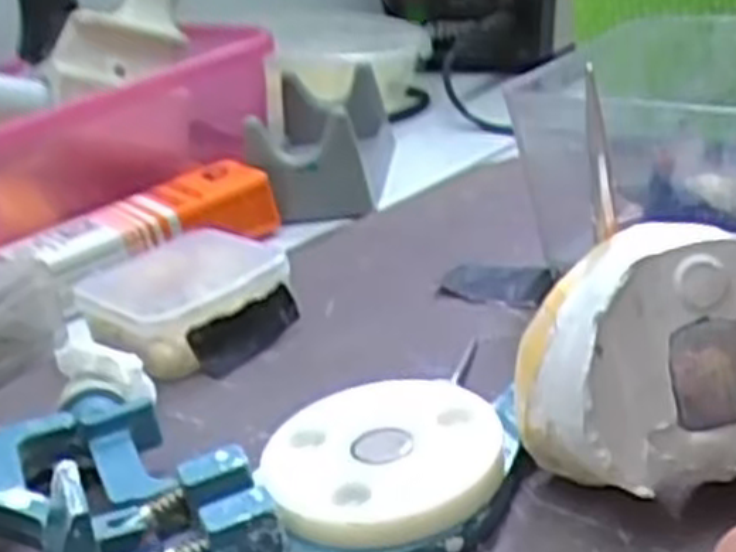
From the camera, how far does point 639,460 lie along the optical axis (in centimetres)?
21.6

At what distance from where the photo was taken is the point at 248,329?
0.336 metres

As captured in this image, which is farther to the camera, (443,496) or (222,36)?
(222,36)

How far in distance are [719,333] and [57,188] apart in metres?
0.300

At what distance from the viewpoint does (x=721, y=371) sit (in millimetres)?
217

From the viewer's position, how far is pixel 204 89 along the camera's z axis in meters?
0.471

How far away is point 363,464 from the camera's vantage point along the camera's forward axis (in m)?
0.240

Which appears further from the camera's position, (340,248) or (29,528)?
(340,248)

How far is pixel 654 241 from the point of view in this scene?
23.6cm

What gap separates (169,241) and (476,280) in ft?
0.370

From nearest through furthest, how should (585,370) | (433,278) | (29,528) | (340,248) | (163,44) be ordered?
(585,370), (29,528), (433,278), (340,248), (163,44)

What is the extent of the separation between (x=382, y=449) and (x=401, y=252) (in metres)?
0.152

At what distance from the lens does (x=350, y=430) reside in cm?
25.4

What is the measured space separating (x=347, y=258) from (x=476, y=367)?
9.5cm

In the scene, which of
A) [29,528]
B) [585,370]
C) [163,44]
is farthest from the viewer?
[163,44]

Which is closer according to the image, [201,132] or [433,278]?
[433,278]

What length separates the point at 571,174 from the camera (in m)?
0.381

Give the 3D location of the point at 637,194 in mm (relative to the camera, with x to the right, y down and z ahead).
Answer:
(96, -29, 377)

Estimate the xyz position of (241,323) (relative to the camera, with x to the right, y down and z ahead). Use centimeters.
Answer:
(-3.9, 1.5, 33.6)

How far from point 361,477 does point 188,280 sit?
5.30 inches

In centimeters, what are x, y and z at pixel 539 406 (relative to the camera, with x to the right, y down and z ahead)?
(3.7, 2.8, 22.9)

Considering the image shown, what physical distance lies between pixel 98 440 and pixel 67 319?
0.108 m

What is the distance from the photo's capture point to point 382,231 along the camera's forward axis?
0.408 m
